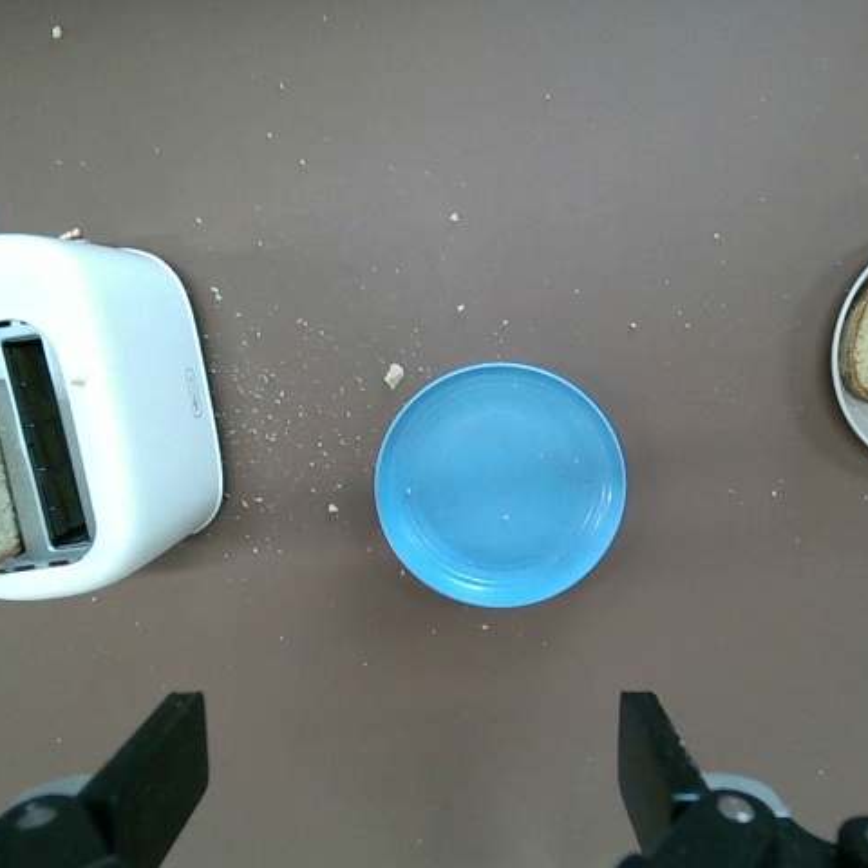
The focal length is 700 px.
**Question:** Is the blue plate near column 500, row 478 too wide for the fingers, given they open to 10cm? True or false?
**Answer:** true

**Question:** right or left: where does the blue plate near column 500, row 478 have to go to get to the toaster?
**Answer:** left

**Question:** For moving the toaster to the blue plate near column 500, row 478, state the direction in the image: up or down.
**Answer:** down

